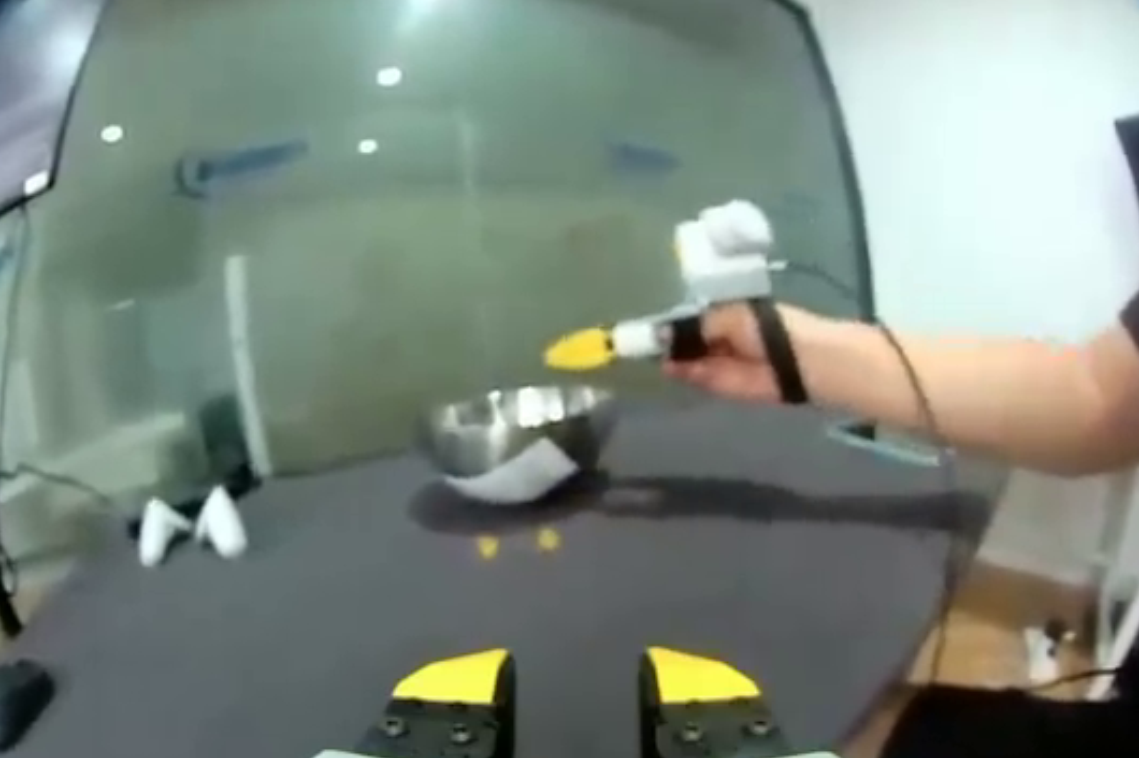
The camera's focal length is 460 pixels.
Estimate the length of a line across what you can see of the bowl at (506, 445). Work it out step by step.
True size ≈ 15.9 cm
Edge pixels: (429, 458), (610, 432)
Apparent size = √((610 - 429)² + (458 - 432)²) = 183 px
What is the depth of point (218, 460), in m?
0.57
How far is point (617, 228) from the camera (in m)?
0.83
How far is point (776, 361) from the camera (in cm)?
29.6
